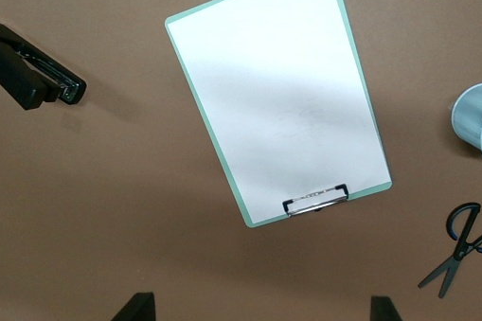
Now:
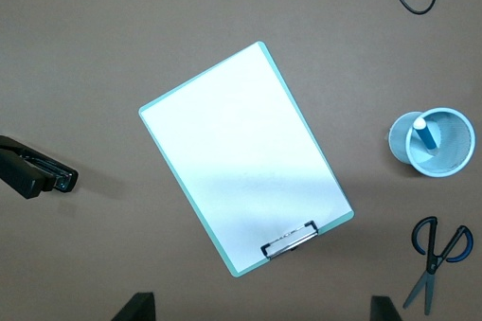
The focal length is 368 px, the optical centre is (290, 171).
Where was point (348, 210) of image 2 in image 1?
[386, 180]
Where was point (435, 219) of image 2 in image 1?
[478, 206]
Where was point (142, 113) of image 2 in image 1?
[169, 24]
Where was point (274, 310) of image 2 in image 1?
[284, 265]
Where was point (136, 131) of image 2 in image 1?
[160, 45]
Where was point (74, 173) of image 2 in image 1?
[81, 84]
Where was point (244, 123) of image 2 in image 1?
[289, 59]
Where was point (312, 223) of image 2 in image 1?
[343, 187]
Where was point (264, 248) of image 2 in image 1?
[286, 204]
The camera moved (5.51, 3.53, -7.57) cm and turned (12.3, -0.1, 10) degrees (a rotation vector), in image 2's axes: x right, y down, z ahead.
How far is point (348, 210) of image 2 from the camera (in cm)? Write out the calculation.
In image 1: (386, 180)
Lens distortion: small
With the camera's turn undone = (386, 180) rotated by (-12.3, 0.1, -10) degrees = (396, 243)
Parallax in x = 396 − 348 = 48 px
Pixels from centre = 396 − 290 = 106 px
Depth = (focal length × move right − pixels from centre × move ahead) ÷ parallax = (368 × 5.51 − 106 × (-7.57)) ÷ 48 = (2027.68 − (-802.42)) ÷ 48 = 2830.1 ÷ 48 = 59.0 cm
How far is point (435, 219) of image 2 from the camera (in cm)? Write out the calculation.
In image 1: (478, 206)
Lens distortion: small
With the camera's turn undone = (478, 206) rotated by (-12.3, 0.1, -10) degrees = (496, 253)
Parallax in x = 496 − 435 = 61 px
Pixels from centre = 496 − 290 = 206 px
Depth = (focal length × move right − pixels from centre × move ahead) ÷ parallax = (368 × 5.51 − 206 × (-7.57)) ÷ 61 = (2027.68 − (-1559.42)) ÷ 61 = 3587.1 ÷ 61 = 58.8 cm
